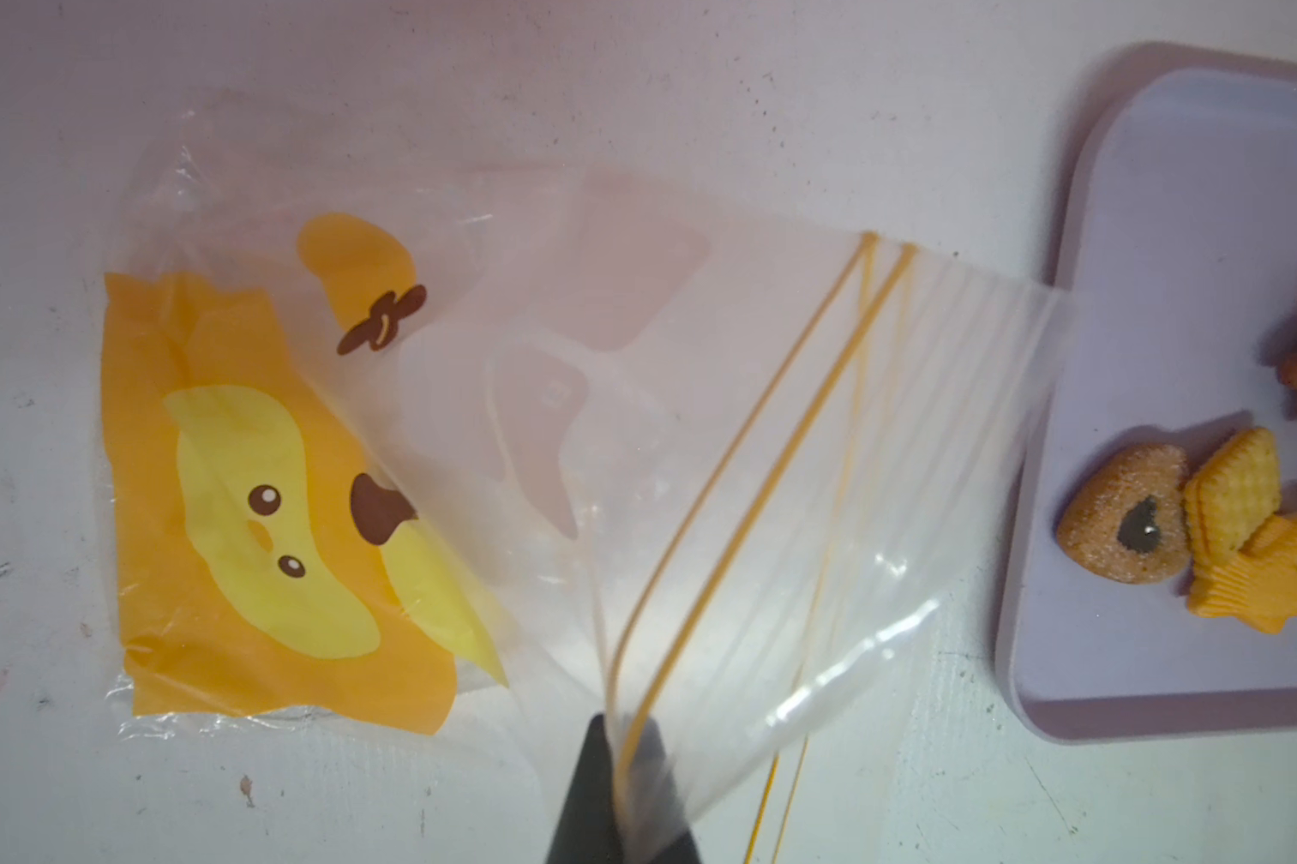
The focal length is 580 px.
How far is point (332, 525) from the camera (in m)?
0.17
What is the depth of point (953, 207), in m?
0.19
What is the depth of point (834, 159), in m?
0.18
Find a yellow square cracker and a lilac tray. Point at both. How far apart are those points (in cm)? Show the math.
Yellow square cracker: pixel (1233, 493), depth ~ 21.0 cm
Lilac tray: pixel (1256, 175), depth ~ 20.7 cm
Gap in the image plane ~ 10.8 cm
Depth gap = 21.0 - 20.7 = 0.3 cm
Total distance = sqrt(gap in the image plane**2 + depth gap**2) = sqrt(10.8**2 + 0.3**2) = 10.8 cm
